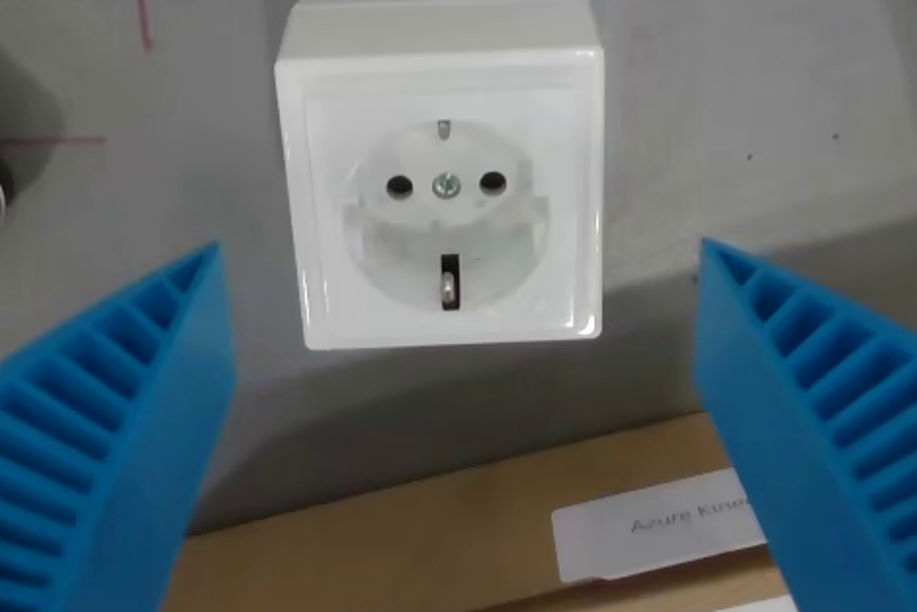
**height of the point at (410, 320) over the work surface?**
Approximately 50 millimetres.

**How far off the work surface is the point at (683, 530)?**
Approximately 49 millimetres.

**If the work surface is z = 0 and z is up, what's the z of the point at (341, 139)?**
Approximately 48 millimetres.

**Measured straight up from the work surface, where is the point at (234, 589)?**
Approximately 29 millimetres.

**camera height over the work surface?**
Approximately 253 millimetres.

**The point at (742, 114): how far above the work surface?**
Approximately 0 millimetres.

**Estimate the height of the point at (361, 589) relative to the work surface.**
Approximately 42 millimetres.

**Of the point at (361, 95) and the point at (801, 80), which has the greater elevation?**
The point at (361, 95).

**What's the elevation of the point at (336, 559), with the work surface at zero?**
Approximately 28 millimetres.

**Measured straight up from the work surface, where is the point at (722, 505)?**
Approximately 43 millimetres.

